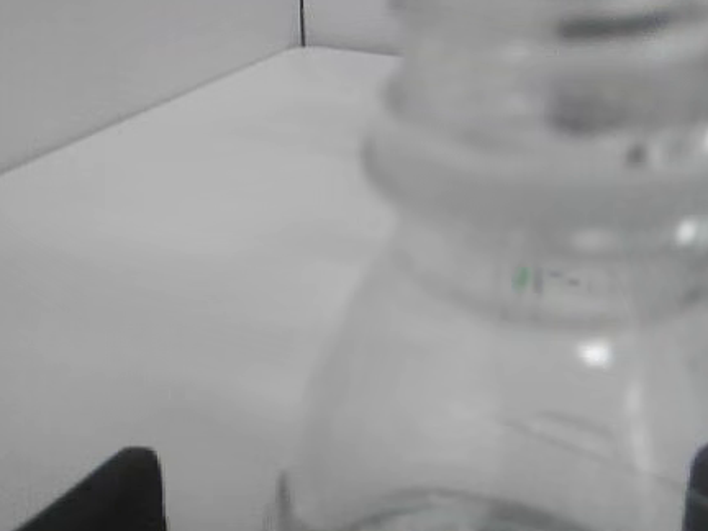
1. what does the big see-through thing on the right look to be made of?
it looks like clear glass or plastic.
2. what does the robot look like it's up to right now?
it seems to be moving in to grip a clear container.
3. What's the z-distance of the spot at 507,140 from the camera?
~20.7 in
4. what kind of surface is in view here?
a plain, smooth, pale surface with light panels around its far edges.
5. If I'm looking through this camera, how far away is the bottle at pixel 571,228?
~16.2 in
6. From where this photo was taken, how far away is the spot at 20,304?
~13.8 in
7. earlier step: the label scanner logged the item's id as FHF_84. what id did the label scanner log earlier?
FHF_84
